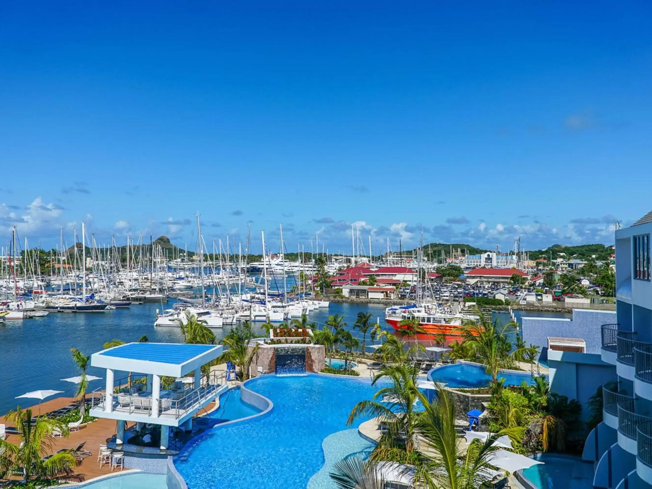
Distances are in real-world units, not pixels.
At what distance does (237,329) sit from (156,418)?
19088 mm

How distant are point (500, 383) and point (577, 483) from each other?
5.64 meters

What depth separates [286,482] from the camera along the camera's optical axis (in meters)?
15.8

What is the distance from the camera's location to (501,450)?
14143 mm

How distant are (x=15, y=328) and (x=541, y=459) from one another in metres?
57.4

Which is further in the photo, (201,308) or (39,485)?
(201,308)

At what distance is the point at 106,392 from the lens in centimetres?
1720

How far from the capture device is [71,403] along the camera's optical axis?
25043mm

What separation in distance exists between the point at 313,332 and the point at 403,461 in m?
16.0

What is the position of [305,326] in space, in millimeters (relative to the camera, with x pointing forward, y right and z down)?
(36556, -1433, 5696)

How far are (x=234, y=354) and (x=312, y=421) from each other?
8.64 m

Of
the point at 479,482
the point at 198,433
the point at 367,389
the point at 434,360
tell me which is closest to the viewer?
the point at 479,482

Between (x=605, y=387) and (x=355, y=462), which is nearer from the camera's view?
(x=355, y=462)

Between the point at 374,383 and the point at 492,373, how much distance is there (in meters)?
6.10

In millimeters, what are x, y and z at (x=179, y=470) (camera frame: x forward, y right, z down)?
(16391, -4587, 7080)

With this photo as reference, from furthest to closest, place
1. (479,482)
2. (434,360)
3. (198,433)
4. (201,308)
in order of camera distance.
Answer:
(201,308) → (434,360) → (198,433) → (479,482)

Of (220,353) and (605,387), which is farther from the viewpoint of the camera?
(220,353)

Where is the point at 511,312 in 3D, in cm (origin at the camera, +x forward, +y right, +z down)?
(6706, 2362, 875)

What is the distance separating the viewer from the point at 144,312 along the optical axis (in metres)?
73.3

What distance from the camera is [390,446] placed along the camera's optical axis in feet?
53.4

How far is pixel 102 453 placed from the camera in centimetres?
1712

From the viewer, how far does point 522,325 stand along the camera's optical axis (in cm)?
3309

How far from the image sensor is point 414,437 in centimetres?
1788
